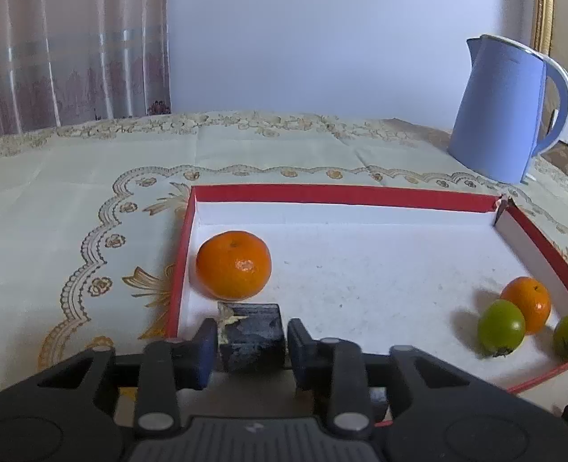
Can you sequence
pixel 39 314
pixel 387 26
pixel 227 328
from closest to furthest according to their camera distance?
pixel 227 328, pixel 39 314, pixel 387 26

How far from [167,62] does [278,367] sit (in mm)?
1226

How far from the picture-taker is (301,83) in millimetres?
1031

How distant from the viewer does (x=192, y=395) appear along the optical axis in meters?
0.142

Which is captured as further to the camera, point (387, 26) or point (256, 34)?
point (256, 34)

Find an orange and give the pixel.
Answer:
(233,266)

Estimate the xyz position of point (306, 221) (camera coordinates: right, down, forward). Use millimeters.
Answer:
(18, -7, 270)

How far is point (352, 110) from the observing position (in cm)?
105.2

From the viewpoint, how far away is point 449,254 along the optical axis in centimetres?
26.1

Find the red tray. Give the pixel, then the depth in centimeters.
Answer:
[334, 194], 26.8 centimeters

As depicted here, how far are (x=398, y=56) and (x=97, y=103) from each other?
0.957 m

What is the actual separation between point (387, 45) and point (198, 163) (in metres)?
0.861

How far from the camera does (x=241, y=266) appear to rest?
0.596 ft

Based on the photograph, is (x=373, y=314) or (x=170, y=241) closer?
(x=373, y=314)

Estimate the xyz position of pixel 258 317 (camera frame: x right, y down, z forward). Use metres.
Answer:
(-0.011, 0.037, 0.142)

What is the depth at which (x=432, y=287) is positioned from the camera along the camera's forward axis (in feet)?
0.745

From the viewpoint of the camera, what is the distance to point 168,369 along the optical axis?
0.256 feet

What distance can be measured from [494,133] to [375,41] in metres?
0.650

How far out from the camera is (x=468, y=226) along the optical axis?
0.983ft
